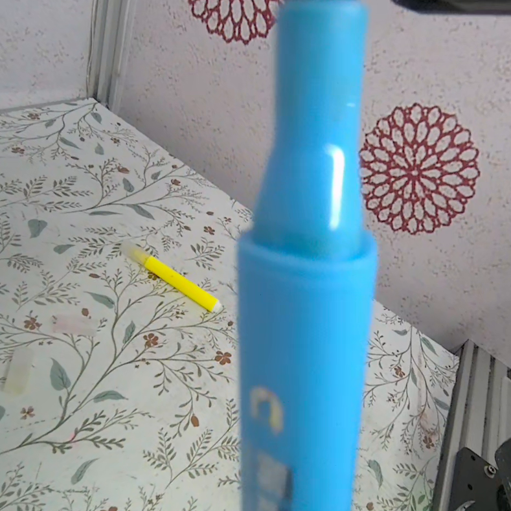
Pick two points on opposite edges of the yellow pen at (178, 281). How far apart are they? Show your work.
Real size ≈ 12.4 cm
Endpoints: (128, 247), (216, 307)
Size in the image = √((216 − 128)² + (307 − 247)²) = 107 px
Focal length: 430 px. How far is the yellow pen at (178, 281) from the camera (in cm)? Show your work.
Distance = focal length × real size ÷ size in the image = 430 × 12.4 ÷ 107 = 49.8 cm
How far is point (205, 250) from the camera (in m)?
0.573
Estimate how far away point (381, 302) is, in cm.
65.0
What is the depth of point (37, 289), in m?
0.429
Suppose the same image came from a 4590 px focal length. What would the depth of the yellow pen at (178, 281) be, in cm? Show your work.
Distance = focal length × real size ÷ size in the image = 4590 × 12.4 ÷ 107 = 531.9 cm
